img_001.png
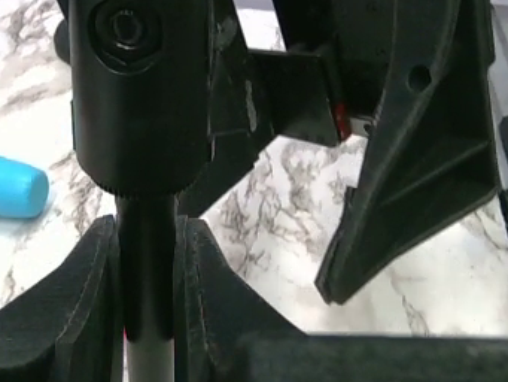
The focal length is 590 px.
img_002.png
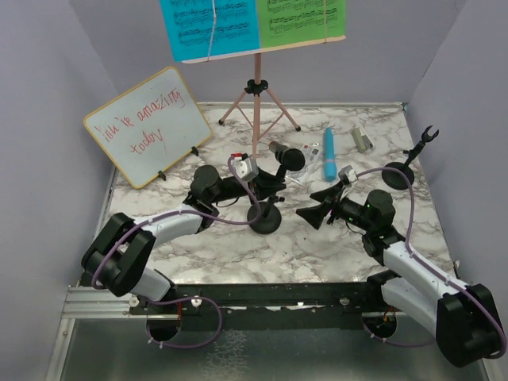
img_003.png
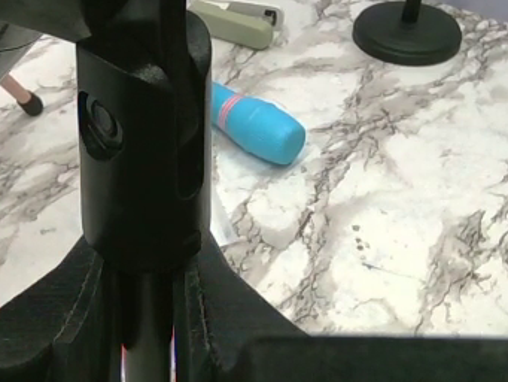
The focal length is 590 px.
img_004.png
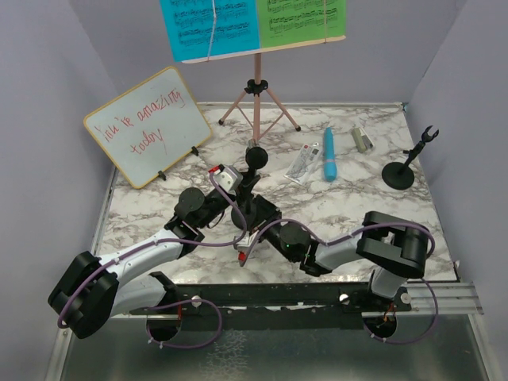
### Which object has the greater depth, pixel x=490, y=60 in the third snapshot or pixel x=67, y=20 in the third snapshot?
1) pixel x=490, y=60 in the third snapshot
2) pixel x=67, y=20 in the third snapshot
1

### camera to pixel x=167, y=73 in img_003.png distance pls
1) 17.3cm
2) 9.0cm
2

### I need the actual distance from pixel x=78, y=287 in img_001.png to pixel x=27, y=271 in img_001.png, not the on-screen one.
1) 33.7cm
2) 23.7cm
1

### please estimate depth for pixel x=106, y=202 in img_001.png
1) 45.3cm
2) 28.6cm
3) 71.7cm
1

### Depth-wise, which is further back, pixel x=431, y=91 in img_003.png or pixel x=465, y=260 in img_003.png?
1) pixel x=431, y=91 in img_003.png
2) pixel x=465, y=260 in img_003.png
1

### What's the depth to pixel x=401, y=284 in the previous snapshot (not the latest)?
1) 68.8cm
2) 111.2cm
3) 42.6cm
3

